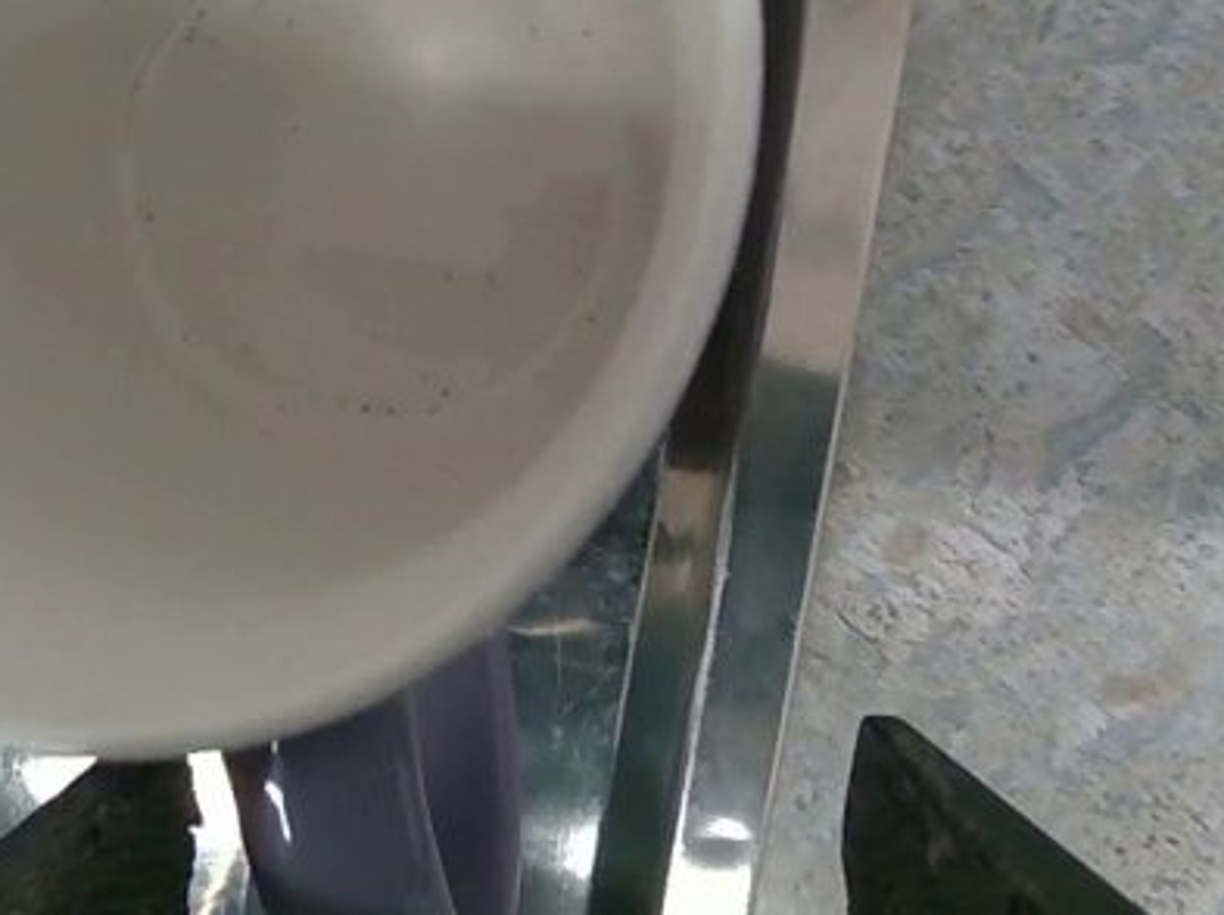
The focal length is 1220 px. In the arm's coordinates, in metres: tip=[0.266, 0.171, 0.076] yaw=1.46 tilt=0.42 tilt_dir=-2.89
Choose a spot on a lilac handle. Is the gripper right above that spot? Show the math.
Lilac handle: pixel (390, 838)
Going straight down, the gripper lands at: (596, 578)
Gap right in the picture ≈ -0.009 m
Gap up in the picture ≈ -0.002 m
Picture right, in the arm's axes = (cos(yaw), sin(yaw)) = (cos(1.46), sin(1.46)) = (0.111, 0.994)
Picture up, in the arm's axes = (-sin(yaw), cos(yaw)) = (-0.994, 0.111)
Move = gap right × picture right + gap up × picture up = -0.009 × (0.111, 0.994) + (-0.002) × (-0.994, 0.111) = (0.001, -0.009) m
Target = tip + move = (0.266, 0.171) + (0.001, -0.009) = (0.267, 0.162) m
Distance to move = √(0.001² + (-0.009)²) = 0.009 m
Lined up (within 0.02 m)? 0.009 < 0.02, so yes
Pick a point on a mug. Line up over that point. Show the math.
Mug: pixel (110, 126)
Going straight down, the gripper lands at: (596, 578)
Gap right in the picture ≈ -0.052 m
Gap up in the picture ≈ 0.057 m
Picture right, in the arm's axes = (cos(yaw), sin(yaw)) = (cos(1.46), sin(1.46)) = (0.111, 0.994)
Picture up, in the arm's axes = (-sin(yaw), cos(yaw)) = (-0.994, 0.111)
Move = gap right × picture right + gap up × picture up = -0.052 × (0.111, 0.994) + 0.057 × (-0.994, 0.111) = (-0.062, -0.045) m
Target = tip + move = (0.266, 0.171) + (-0.062, -0.045) = (0.204, 0.126) m
Distance to move = √((-0.062)² + (-0.045)²) = 0.077 m
Already lined up (within 0.02 m)? 0.077 ≥ 0.02, so no
